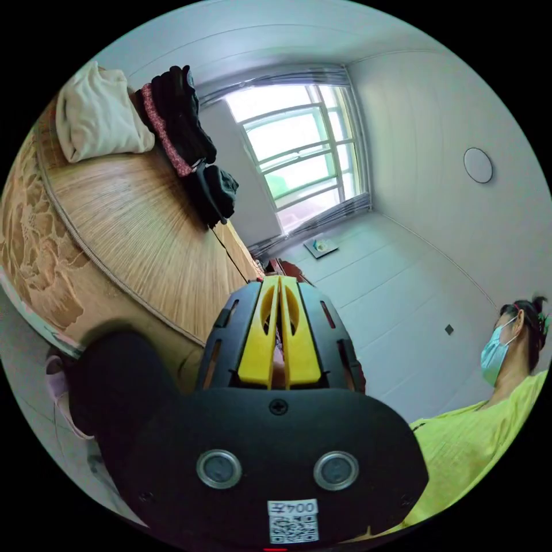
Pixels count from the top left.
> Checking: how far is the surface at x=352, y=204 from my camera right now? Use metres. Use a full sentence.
Looking through the camera, the surface at x=352, y=204 is about 3.67 metres away.
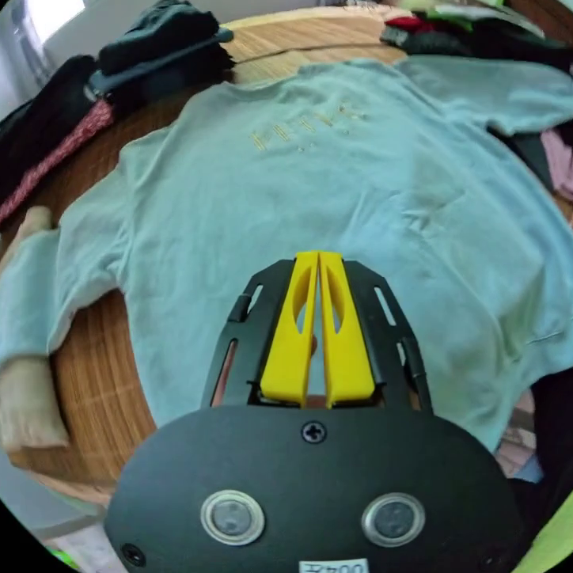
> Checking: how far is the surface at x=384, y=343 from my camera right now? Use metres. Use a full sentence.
Looking through the camera, the surface at x=384, y=343 is about 0.07 metres away.
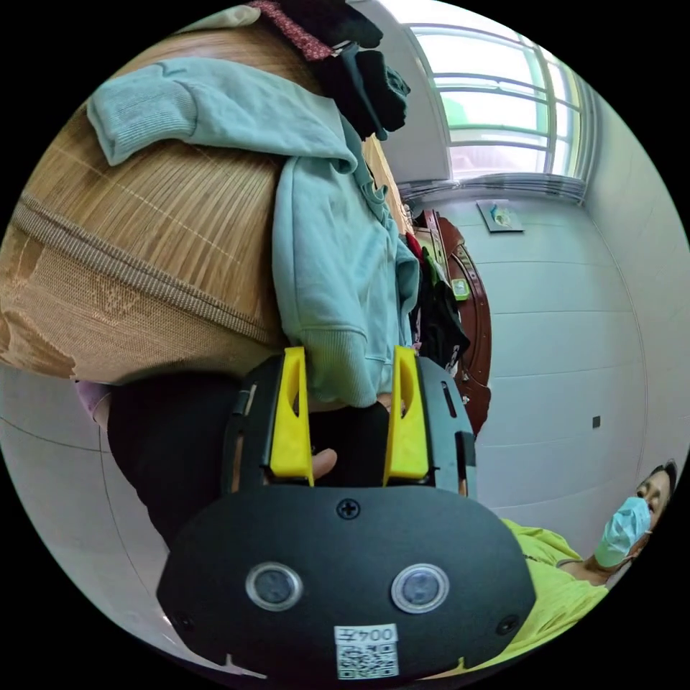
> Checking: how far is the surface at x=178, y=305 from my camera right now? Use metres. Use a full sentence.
Looking through the camera, the surface at x=178, y=305 is about 0.11 metres away.
